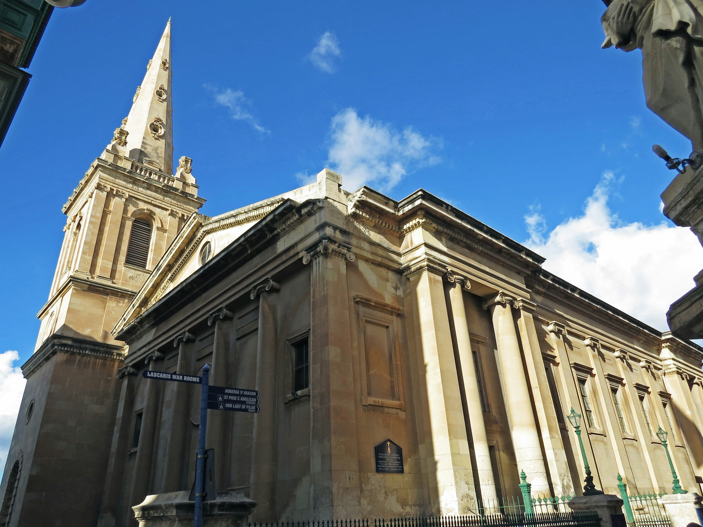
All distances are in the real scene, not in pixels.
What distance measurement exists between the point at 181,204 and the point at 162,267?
11074 millimetres

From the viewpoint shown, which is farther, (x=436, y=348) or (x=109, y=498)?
(x=109, y=498)

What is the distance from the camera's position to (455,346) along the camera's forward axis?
58.3 feet

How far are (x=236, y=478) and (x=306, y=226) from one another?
29.3 feet

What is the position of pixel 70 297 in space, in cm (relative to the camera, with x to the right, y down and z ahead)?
(-1651, 203, 2914)

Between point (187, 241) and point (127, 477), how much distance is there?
11909 millimetres

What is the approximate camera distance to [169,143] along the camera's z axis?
4034 centimetres

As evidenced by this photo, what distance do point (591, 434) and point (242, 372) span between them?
16835mm

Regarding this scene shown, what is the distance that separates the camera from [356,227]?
1747 cm

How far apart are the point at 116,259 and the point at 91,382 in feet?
26.8

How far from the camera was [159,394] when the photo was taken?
79.0ft

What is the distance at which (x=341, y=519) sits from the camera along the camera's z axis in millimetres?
12461

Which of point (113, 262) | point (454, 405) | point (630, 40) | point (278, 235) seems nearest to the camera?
point (630, 40)

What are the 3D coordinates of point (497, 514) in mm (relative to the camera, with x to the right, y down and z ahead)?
(4186, 7175, 14188)

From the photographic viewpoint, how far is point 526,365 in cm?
2050

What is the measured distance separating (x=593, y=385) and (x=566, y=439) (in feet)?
19.6

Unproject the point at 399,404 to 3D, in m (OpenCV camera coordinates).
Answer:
(1.54, 4.49, 15.80)

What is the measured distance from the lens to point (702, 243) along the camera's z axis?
185 inches

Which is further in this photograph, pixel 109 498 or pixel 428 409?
pixel 109 498

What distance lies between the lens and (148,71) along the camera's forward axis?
44.2 metres

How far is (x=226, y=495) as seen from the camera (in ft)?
26.0

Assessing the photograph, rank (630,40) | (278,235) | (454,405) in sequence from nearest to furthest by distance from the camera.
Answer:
(630,40) < (454,405) < (278,235)

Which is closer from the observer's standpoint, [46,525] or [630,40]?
[630,40]
